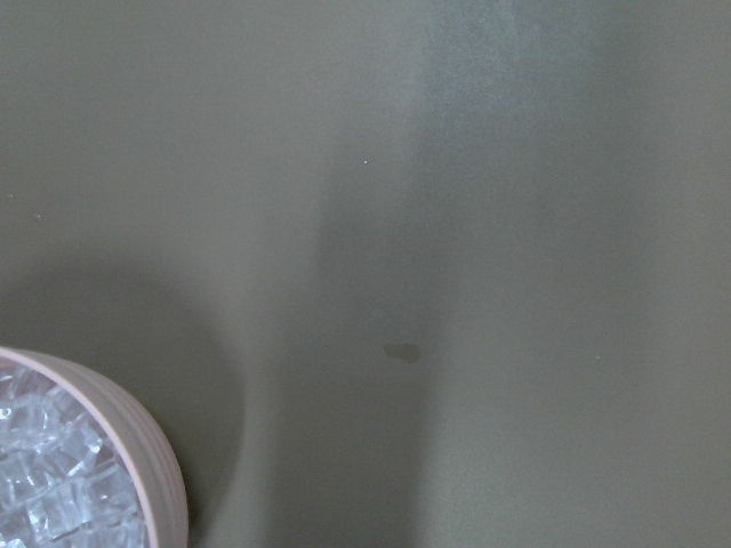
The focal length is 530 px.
Question: Say the depth of the surface at x=74, y=316. (in meters) Answer in a sentence.
Answer: Looking through the camera, the surface at x=74, y=316 is about 0.34 m away.

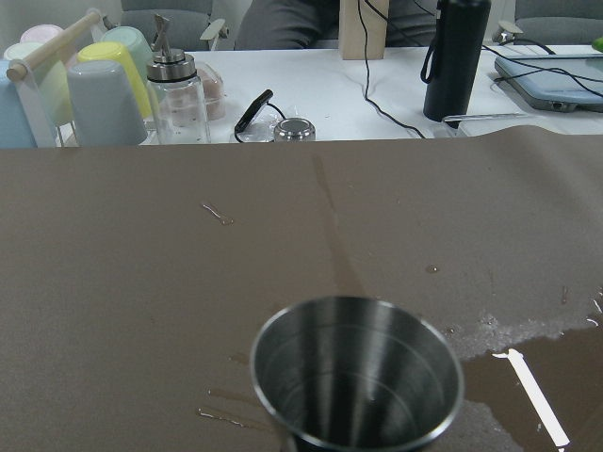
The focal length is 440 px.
Question: Say the depth of the surface at x=33, y=209. (in meters) Answer in a sentence.
Answer: Looking through the camera, the surface at x=33, y=209 is about 0.35 m away.

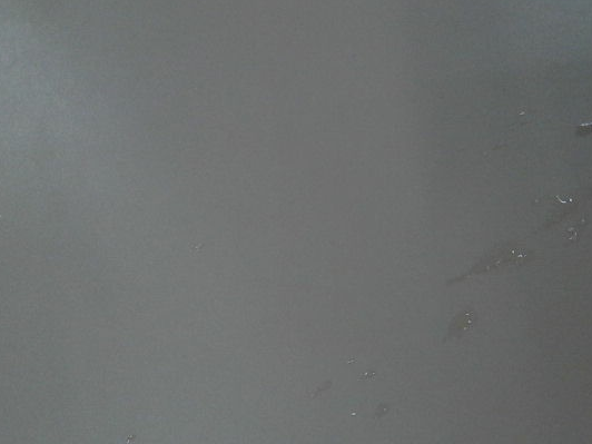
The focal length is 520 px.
Question: Say the depth of the surface at x=234, y=361. (in meters) Answer in a sentence.
Answer: Looking through the camera, the surface at x=234, y=361 is about 0.34 m away.

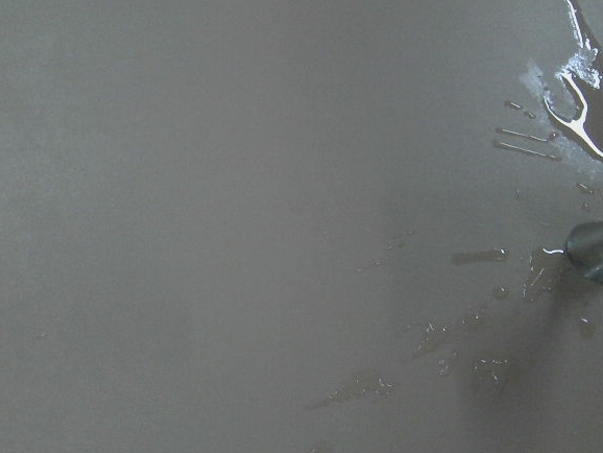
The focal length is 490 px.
Question: Say the depth of the surface at x=113, y=66. (in meters) Answer in a sentence.
Answer: Looking through the camera, the surface at x=113, y=66 is about 0.35 m away.

